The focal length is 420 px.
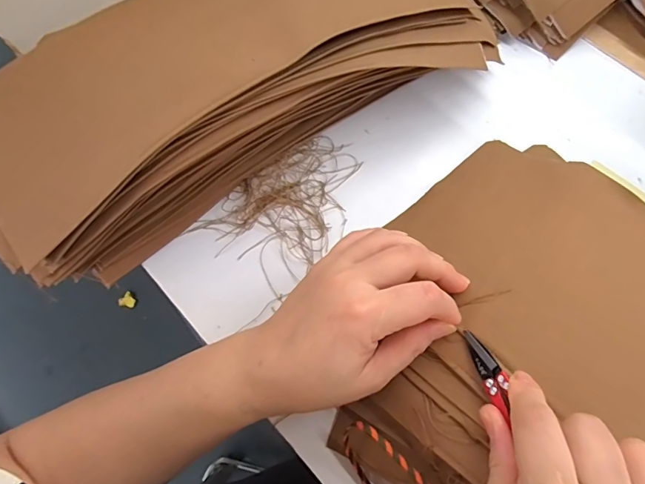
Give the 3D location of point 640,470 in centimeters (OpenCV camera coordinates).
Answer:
(13.9, 10.0, 17.9)

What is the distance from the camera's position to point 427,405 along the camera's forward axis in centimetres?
26.1

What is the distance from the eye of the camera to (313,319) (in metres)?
0.244

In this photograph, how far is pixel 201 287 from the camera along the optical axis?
1.118ft

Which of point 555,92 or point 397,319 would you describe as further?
point 555,92

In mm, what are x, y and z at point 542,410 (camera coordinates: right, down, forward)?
(102, 77, 192)

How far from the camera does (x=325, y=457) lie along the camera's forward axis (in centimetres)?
29.4

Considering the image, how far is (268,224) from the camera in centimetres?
35.5

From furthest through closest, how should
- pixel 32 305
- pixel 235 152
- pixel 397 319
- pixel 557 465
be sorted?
pixel 32 305 → pixel 235 152 → pixel 397 319 → pixel 557 465

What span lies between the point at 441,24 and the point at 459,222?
0.543 ft

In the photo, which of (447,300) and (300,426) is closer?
(447,300)

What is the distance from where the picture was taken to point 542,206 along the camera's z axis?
0.307m

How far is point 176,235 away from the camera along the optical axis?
358 millimetres

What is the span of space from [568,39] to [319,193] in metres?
0.298

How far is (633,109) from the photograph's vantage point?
0.383 metres

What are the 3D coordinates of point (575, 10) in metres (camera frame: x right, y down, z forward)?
(0.248, -0.226, 0.391)

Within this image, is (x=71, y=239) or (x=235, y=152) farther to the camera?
(x=235, y=152)

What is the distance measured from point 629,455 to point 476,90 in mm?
321

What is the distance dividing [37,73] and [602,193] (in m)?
0.475

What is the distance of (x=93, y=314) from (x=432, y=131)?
6.291 ft

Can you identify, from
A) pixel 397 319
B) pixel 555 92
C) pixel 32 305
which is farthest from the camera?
pixel 32 305

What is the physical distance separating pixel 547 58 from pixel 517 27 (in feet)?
0.143

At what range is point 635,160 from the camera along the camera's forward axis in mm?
366
